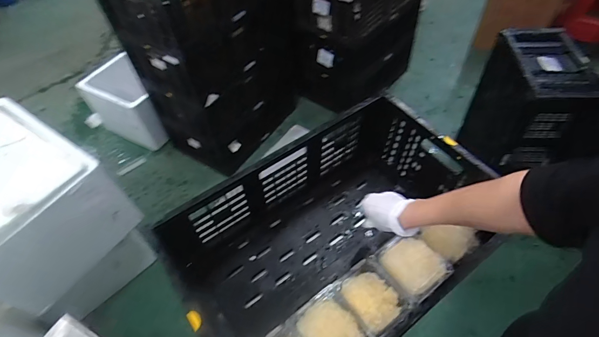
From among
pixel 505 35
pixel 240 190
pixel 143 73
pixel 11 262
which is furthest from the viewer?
pixel 143 73

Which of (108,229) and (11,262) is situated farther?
(108,229)

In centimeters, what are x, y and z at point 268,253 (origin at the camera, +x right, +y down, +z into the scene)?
(-7.2, 19.6, 79.6)

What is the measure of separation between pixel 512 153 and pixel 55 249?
1.555 metres

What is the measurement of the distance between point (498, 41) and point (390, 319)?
45.42 inches

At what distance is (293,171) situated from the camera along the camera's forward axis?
0.777 metres

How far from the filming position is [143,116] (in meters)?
1.697

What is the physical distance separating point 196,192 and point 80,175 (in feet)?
2.442

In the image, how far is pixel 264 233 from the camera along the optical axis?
82.7 cm

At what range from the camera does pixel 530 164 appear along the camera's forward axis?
1.260 meters

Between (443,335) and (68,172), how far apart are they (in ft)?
3.912

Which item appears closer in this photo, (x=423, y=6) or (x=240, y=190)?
(x=240, y=190)

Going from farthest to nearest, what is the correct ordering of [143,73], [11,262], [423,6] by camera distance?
[423,6]
[143,73]
[11,262]

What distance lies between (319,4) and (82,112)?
1.641 meters

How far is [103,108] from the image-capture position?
1.830 m

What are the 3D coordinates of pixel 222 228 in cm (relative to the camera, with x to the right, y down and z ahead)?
(-16.8, 12.9, 74.3)

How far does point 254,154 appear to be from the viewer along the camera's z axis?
5.646 feet

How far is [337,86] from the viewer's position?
72.46 inches

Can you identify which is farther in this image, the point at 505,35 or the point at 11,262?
the point at 505,35

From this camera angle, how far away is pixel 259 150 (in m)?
1.731

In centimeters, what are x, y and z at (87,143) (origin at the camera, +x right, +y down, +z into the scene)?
(-119.3, -14.1, 192.9)

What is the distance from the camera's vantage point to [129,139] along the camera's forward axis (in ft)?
6.260

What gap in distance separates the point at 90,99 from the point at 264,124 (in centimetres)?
97.0
